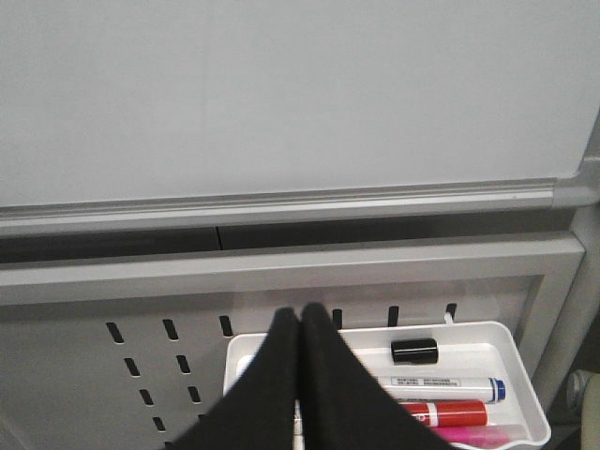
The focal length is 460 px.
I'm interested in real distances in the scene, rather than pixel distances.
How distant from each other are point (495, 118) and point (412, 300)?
0.142 meters

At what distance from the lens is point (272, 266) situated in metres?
0.303

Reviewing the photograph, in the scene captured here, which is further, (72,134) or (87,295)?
(87,295)

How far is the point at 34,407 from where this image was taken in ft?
1.337

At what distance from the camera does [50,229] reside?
29.4 cm

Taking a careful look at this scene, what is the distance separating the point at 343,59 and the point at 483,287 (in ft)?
0.647

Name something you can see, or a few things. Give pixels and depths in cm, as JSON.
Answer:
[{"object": "blue-capped marker", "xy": [450, 386], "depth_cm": 31.1}, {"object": "red marker", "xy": [450, 412], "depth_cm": 29.9}, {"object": "black cap", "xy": [414, 351], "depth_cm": 33.0}, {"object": "white bin", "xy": [497, 337], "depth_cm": 33.3}]

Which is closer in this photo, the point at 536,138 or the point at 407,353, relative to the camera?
the point at 536,138

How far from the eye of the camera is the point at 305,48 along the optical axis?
25.1 cm

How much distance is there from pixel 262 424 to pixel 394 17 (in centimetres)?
23.0

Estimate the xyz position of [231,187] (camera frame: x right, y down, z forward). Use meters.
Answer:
(-0.048, -0.019, 0.305)

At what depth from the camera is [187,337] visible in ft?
1.188

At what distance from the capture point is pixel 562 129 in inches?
11.34

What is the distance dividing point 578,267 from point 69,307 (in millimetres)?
359

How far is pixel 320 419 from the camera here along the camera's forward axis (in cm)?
6.9

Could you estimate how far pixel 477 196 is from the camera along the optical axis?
0.300m

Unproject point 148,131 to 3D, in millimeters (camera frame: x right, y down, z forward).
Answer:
(-92, -50, 274)

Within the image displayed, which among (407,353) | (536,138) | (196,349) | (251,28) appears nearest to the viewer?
(251,28)
